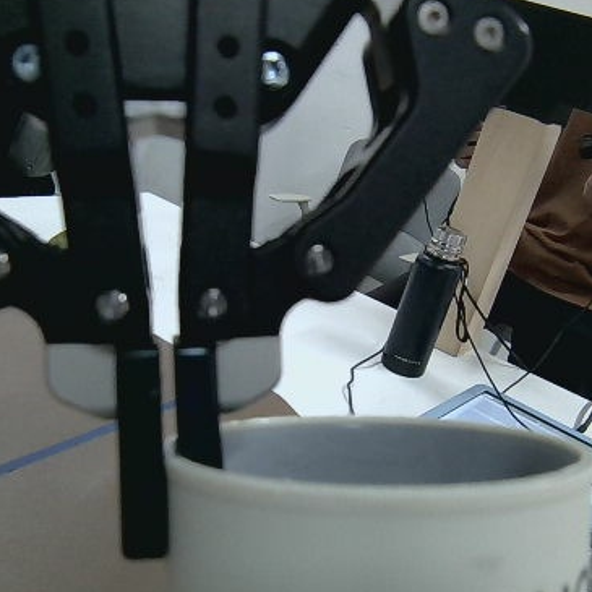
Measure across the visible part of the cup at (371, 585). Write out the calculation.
Actual size ≈ 7.4 cm
Endpoints: (169, 585), (586, 585)
Size in pixels = 586 − 169 = 417 px
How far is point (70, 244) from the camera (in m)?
0.13
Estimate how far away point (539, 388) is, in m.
1.24
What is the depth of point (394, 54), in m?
0.13
